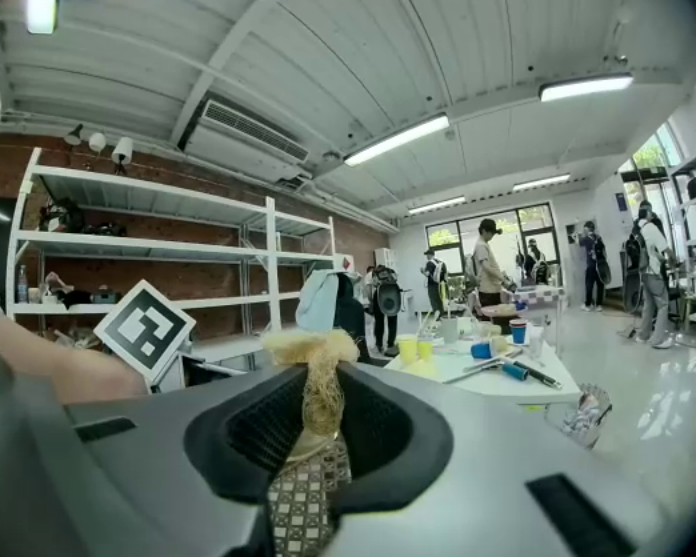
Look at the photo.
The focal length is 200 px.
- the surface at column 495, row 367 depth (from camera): 2 feet.
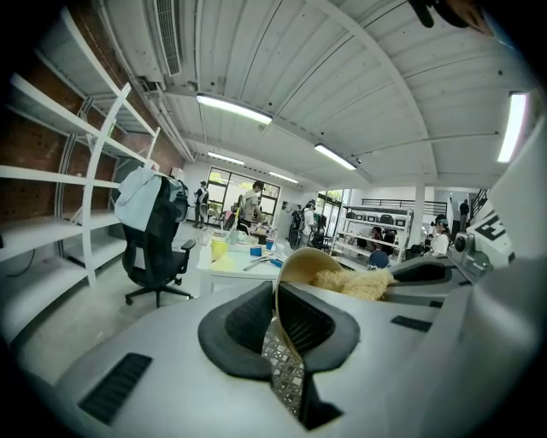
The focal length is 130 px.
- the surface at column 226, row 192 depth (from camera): 16 feet.
